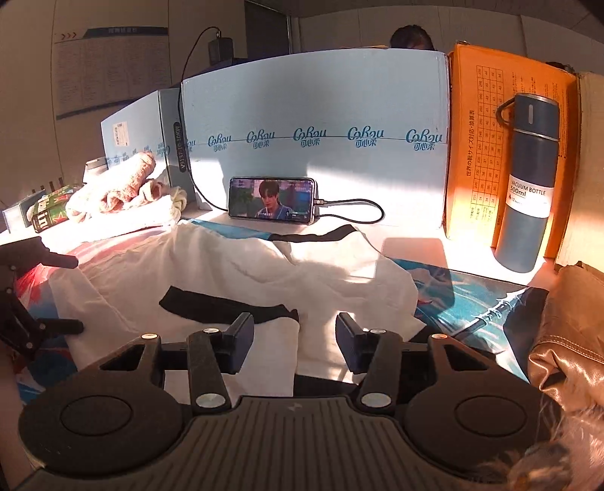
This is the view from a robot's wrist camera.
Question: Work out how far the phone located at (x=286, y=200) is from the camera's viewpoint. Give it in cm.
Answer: Roughly 45.4 centimetres.

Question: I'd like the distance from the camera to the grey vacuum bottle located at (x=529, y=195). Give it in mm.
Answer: Roughly 241 millimetres.

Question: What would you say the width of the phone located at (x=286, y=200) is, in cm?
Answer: Roughly 7.2 centimetres.

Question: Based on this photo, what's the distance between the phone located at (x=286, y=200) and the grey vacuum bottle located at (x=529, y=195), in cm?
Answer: Roughly 36.2 centimetres.

